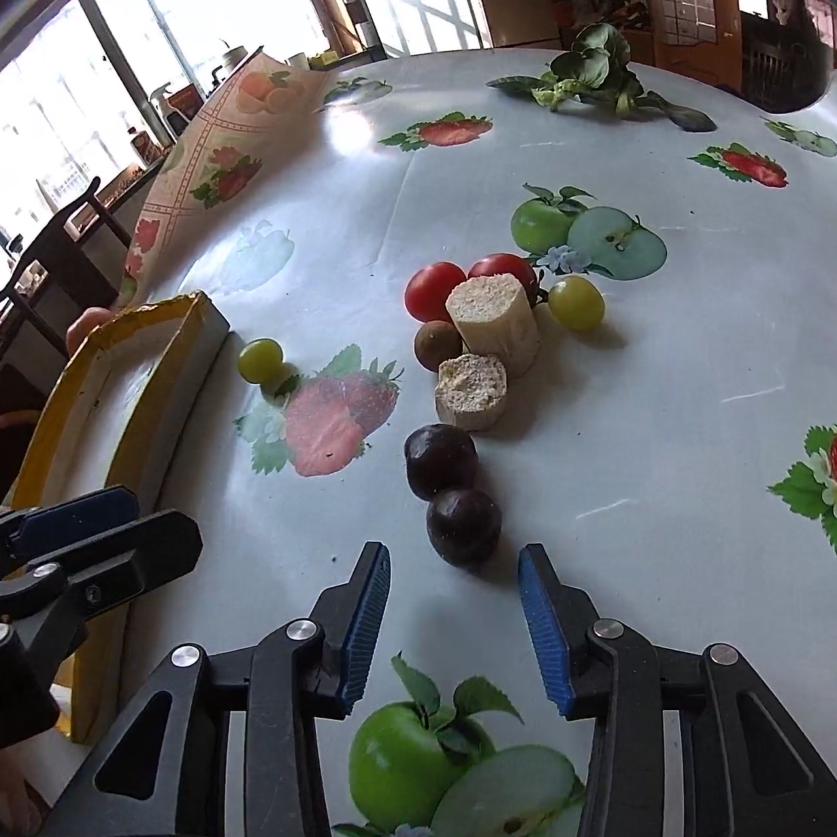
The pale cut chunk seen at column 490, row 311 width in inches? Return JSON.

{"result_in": 1.2}

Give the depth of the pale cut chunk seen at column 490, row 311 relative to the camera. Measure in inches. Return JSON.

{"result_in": 5.8}

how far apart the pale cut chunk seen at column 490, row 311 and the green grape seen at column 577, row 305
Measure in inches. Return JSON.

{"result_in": 1.7}

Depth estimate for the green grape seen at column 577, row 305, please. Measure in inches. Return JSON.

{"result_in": 6.4}

